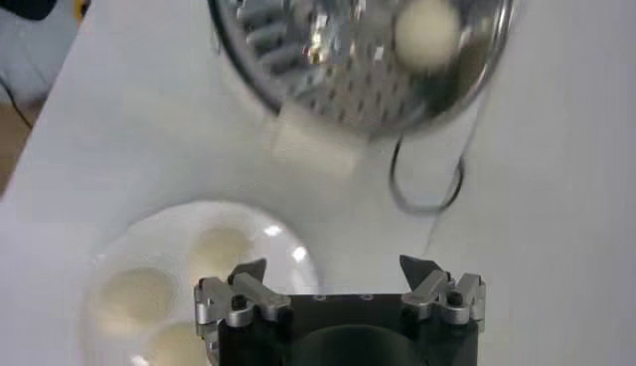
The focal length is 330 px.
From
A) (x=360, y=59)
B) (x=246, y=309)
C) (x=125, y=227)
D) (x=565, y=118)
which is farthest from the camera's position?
(x=565, y=118)

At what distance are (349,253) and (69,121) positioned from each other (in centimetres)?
41.9

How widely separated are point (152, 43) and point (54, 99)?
13.3 centimetres

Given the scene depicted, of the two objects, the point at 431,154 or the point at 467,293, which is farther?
the point at 431,154

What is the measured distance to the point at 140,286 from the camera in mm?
427

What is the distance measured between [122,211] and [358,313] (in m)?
0.381

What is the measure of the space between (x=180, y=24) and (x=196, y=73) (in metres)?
0.063

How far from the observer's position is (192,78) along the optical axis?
16.98 inches

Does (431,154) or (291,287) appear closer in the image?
(291,287)

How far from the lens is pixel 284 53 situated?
12.62 inches

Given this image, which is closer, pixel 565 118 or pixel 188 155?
pixel 188 155

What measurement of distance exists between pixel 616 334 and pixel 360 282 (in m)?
0.359

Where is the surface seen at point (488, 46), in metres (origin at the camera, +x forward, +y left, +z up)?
(0.302, -0.156, 0.133)

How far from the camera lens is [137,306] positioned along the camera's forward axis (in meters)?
0.429

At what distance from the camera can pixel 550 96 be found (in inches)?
22.13

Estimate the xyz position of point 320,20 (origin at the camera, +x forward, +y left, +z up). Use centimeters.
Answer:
(32.8, 0.0, 16.9)

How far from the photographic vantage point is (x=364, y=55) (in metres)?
0.343

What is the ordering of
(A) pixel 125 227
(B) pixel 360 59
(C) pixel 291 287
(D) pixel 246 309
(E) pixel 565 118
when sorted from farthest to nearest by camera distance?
(E) pixel 565 118, (C) pixel 291 287, (A) pixel 125 227, (B) pixel 360 59, (D) pixel 246 309

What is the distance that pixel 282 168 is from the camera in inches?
18.98

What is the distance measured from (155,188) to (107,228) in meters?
0.075

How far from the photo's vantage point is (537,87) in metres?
0.561

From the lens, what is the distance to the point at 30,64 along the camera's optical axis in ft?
2.563

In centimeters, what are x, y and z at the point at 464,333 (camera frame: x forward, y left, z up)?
(14.1, -6.3, -6.3)
